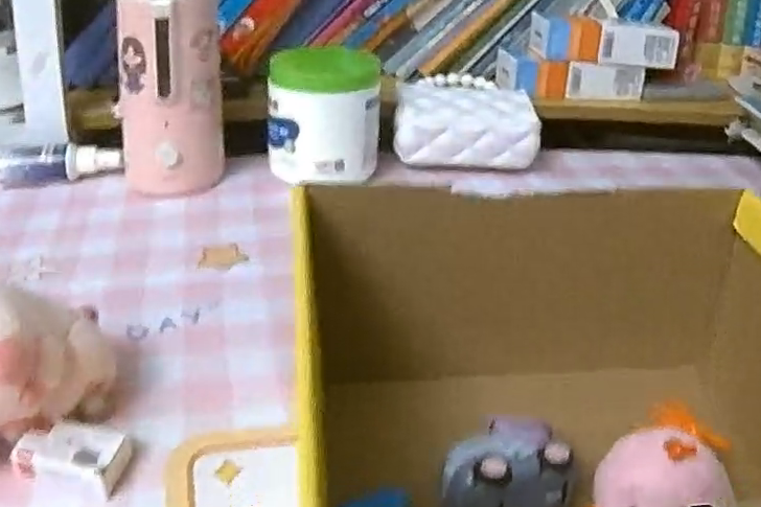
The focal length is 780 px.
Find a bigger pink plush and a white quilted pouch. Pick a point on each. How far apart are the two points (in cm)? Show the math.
Bigger pink plush: pixel (9, 360), depth ~ 30.1 cm
White quilted pouch: pixel (466, 124), depth ~ 64.9 cm
Gap in the image plane ~ 27.1 cm
Depth gap = 64.9 - 30.1 = 34.8 cm
Straight-line distance = sqrt(gap in the image plane**2 + depth gap**2) = sqrt(27.1**2 + 34.8**2) = 44.1 cm
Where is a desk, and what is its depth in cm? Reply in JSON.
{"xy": [83, 239], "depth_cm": 52.7}
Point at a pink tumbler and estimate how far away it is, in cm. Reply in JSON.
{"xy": [168, 88], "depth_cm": 54.1}
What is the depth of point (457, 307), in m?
0.41
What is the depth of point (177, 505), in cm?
33.7
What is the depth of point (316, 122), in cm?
58.5
